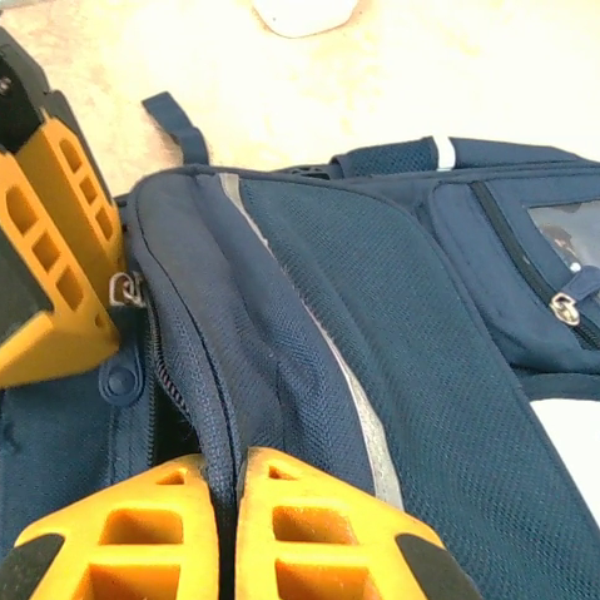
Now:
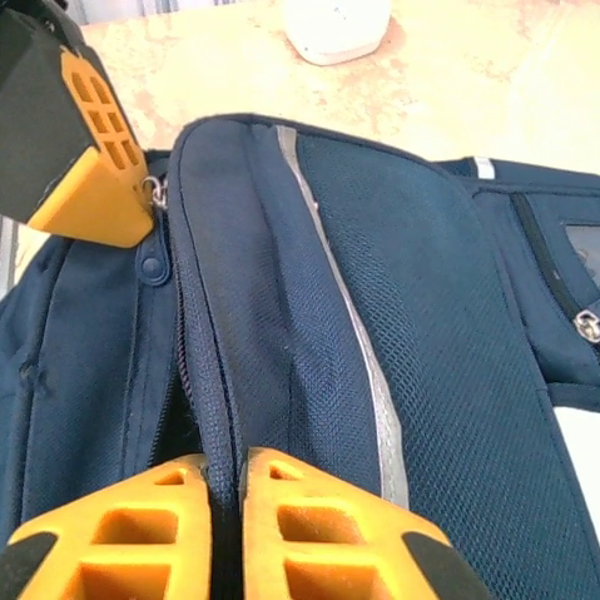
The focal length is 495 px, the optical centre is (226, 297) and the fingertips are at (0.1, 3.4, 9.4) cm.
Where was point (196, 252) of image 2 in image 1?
[169, 277]
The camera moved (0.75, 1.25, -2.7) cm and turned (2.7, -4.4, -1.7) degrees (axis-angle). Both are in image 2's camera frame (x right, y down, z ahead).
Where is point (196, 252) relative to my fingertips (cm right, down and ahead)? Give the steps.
In image 1: (169, 277)
Lens distortion: small
Corrected for the turn = (169, 277) rotated by (-2.7, 4.4, 1.7) degrees = (208, 299)
Shift in y = 299 - 252 = 47 px
Pixels from centre = 299 - 297 = 2 px
Depth = (focal length * move down - pixels from centre * move ahead) / shift = (495 * 1.25 - 2 * (-2.7)) / 47 = (618.75 - (-5.4)) / 47 = 624.15 / 47 = 13.3 cm
Right of the camera = (x - centre x) * depth / focal length = (196 - 226) * 13.3 / 495 = -0.8 cm
Down from the camera = (y - centre y) * depth / focal length = (252 - 297) * 13.3 / 495 = -1.2 cm
Offset = (right, down, depth) - fingertips = (-0.8, -1.2, 13.3) - (0.1, 3.4, 9.4) = (-0.9, -4.6, 3.9) cm
If I closed now, would that point be between the fingertips? no
